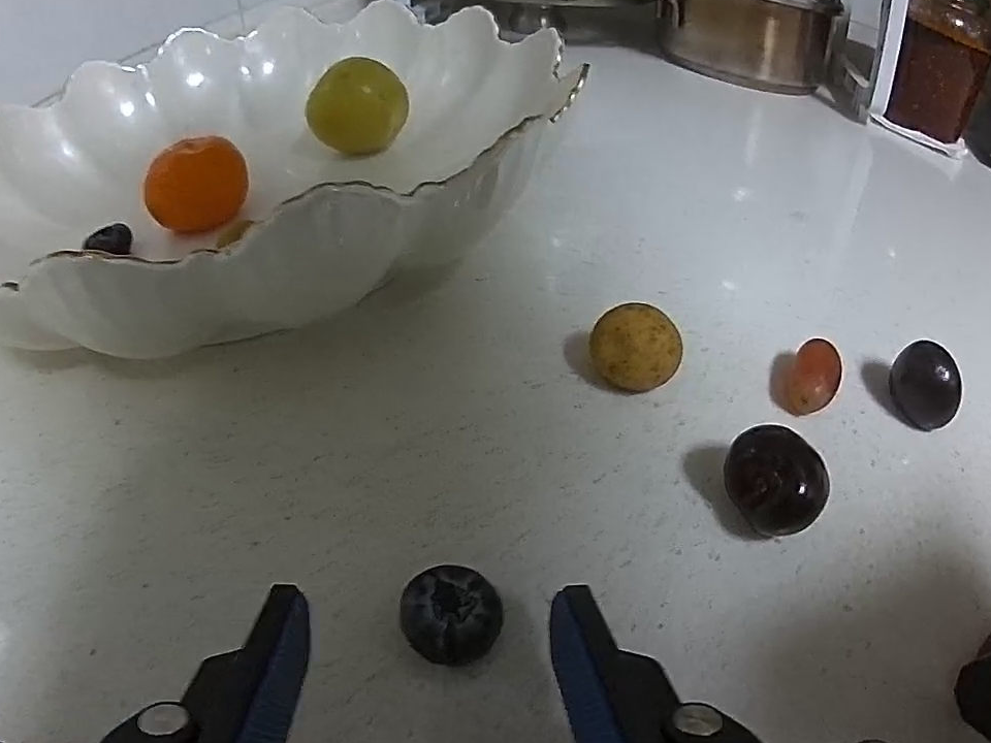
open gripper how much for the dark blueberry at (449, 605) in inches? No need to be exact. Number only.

1

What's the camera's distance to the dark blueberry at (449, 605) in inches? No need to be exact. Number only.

5

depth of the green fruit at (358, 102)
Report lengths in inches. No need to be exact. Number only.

10

